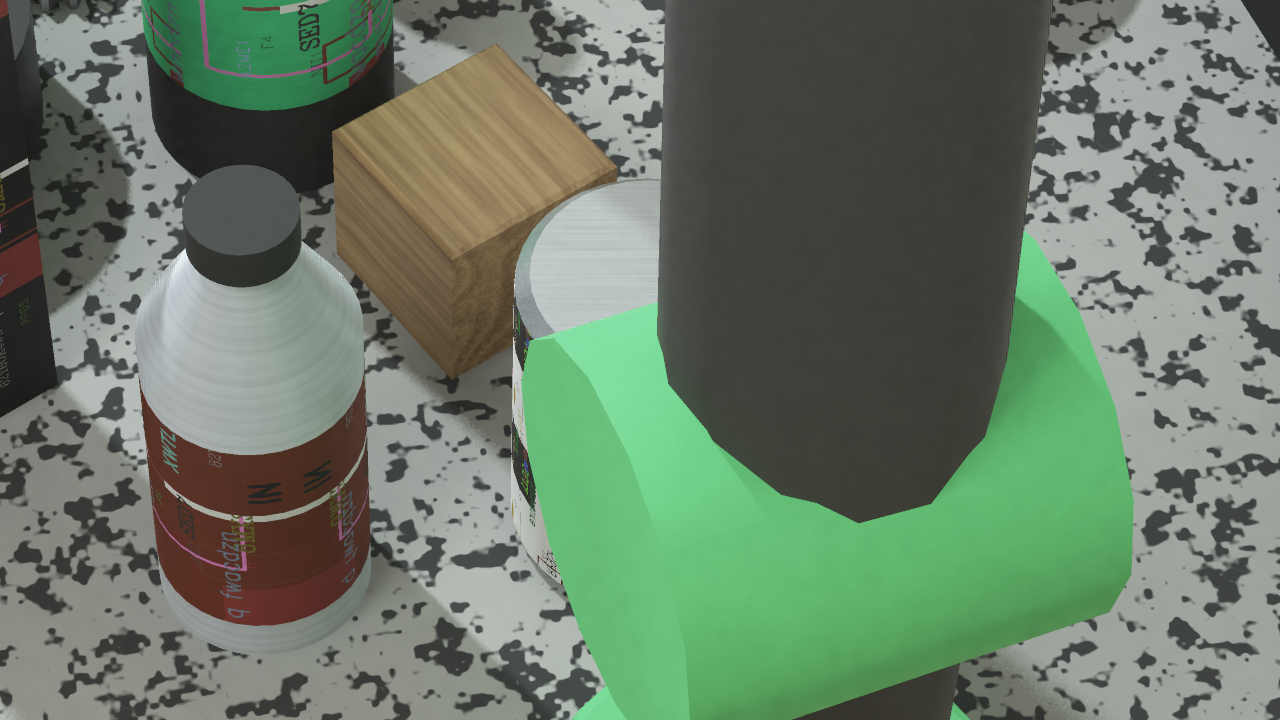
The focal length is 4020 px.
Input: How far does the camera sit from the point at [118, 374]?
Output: 119.1 centimetres
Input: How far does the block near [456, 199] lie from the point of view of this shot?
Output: 115.9 centimetres
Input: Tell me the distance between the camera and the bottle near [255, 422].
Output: 104.6 centimetres
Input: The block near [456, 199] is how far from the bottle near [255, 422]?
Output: 13.8 centimetres
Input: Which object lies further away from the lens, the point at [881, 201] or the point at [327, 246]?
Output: the point at [327, 246]
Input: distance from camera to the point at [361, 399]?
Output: 107.6 centimetres
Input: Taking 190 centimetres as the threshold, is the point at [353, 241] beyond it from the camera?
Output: no
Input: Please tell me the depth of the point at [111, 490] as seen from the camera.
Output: 116.6 centimetres
